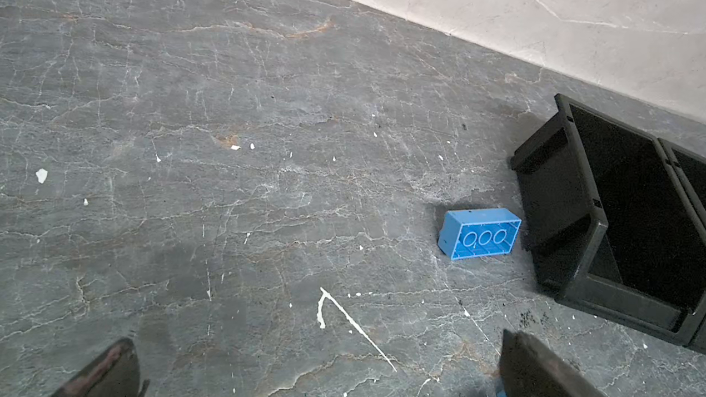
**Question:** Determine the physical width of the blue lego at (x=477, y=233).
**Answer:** 40 mm

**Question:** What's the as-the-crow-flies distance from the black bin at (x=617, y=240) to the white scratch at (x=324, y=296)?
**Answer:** 317 mm

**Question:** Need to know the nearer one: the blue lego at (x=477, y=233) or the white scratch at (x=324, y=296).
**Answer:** the white scratch

